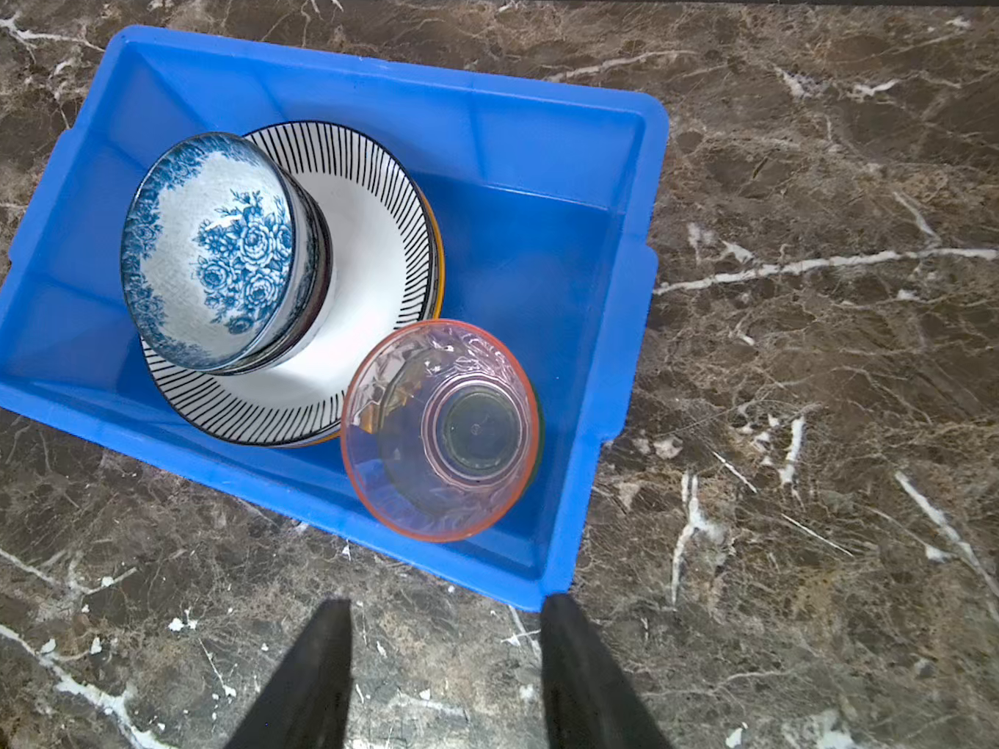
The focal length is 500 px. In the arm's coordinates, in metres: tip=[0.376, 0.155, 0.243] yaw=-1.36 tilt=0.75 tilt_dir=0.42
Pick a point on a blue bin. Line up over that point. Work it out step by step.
Blue bin: pixel (276, 74)
Where the gripper would land: (511, 526)
Error right in the picture ≈ -0.134 m
Error up in the picture ≈ 0.260 m
Picture right, in the arm's axes = (cos(yaw), sin(yaw)) = (cos(-1.36), sin(-1.36)) = (0.209, -0.978)
Picture up, in the arm's axes = (-sin(yaw), cos(yaw)) = (0.978, 0.209)
Move = error right × picture right + error up × picture up = -0.134 × (0.209, -0.978) + 0.260 × (0.978, 0.209) = (0.226, 0.185) m
Target = tip + move = (0.376, 0.155) + (0.226, 0.185) = (0.602, 0.340) m
Distance to move = √(0.226² + 0.185²) = 0.292 m
Already lined up (within 0.02 m)? 0.292 ≥ 0.02, so no
